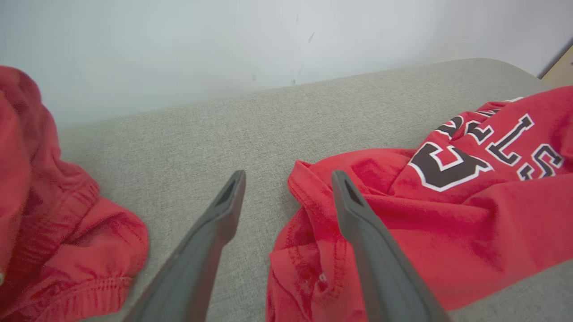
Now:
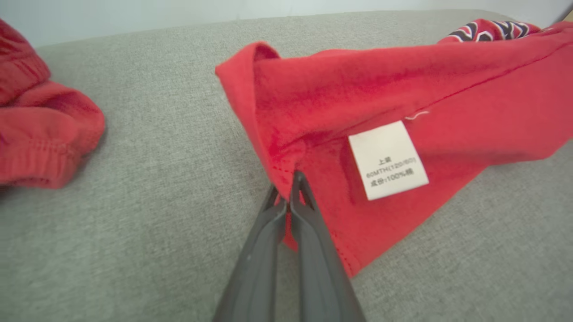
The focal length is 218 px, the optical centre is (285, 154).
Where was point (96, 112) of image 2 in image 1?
[141, 226]
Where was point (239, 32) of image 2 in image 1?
[258, 116]
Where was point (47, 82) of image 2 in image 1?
[99, 200]
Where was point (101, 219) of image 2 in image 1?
out of view
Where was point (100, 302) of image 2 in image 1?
out of view
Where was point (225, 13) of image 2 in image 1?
[241, 72]
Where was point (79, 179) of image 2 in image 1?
[131, 297]
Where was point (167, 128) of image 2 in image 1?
hidden
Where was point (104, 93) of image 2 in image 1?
[143, 196]
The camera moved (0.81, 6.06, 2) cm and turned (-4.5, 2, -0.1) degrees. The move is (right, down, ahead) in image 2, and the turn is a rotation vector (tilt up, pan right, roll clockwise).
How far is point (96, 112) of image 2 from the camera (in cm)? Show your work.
In image 1: (141, 226)
Lens distortion: too large to triangulate
Depth by eye ≈ 12.1 cm
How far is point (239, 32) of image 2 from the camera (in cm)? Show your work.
In image 1: (258, 116)
Lens distortion: small
Corrected for the turn = (258, 116) rotated by (4.5, -2, 0.1) degrees = (250, 98)
Shift in y = 98 - 32 = 66 px
Pixels from centre = 98 - 154 = -56 px
Depth = (focal length × move down - pixels from centre × move ahead) / shift = (218 × 6.06 - (-56) × 2) / 66 = (1321.08 - (-112)) / 66 = 1433.08 / 66 = 21.7 cm
